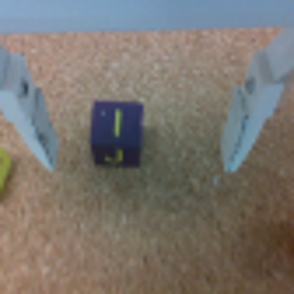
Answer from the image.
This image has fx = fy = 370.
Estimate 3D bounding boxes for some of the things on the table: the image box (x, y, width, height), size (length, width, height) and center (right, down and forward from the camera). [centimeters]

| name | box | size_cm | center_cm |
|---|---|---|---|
| purple cube | [91, 102, 53, 66] | [3.6, 3.5, 3.8] | [-2.1, -0.7, 26.6] |

